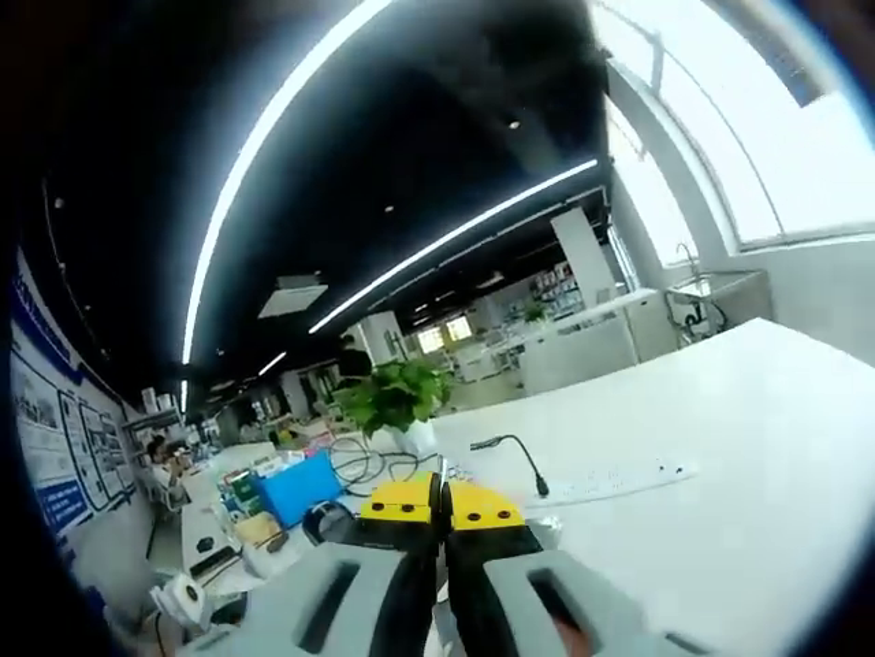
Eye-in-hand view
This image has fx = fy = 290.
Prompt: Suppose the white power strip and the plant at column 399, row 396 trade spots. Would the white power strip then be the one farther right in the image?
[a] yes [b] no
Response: [b] no

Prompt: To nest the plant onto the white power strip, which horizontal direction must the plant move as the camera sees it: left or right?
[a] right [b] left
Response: [a] right

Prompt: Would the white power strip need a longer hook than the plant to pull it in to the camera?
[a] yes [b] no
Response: [b] no

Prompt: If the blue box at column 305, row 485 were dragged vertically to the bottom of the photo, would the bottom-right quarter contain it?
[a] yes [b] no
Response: [b] no

